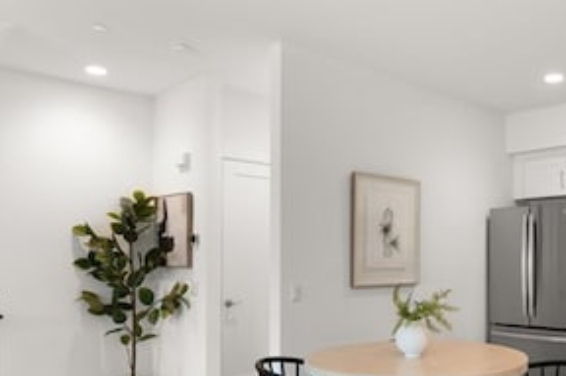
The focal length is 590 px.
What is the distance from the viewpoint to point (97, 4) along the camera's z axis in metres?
3.79

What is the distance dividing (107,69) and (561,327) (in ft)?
13.4

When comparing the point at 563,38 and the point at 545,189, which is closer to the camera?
the point at 563,38

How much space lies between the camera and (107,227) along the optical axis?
5.40 m

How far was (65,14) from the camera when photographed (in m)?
3.97

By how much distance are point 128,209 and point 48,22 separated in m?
1.63

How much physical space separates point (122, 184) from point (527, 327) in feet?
12.1

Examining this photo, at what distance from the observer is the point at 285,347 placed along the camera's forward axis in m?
3.87

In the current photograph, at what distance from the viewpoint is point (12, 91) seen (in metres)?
5.17

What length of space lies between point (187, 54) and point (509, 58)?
7.40 ft

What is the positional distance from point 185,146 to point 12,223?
140cm

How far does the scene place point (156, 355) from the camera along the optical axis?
5361mm

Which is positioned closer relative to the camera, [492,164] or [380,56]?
[380,56]

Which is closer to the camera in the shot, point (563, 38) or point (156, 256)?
point (563, 38)

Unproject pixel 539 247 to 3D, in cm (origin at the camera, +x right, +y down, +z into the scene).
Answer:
(215, 48, 468)

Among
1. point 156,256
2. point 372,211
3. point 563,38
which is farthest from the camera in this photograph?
point 156,256

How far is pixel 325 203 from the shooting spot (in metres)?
4.18

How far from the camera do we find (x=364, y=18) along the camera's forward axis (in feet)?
12.0

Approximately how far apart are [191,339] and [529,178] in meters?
3.37

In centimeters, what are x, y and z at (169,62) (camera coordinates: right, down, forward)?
(-77, -88, 475)

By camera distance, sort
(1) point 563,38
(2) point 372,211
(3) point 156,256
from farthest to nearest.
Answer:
1. (3) point 156,256
2. (2) point 372,211
3. (1) point 563,38

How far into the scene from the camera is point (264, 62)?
4.56 meters

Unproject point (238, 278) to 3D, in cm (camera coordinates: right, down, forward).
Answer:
(-35, 79, 521)
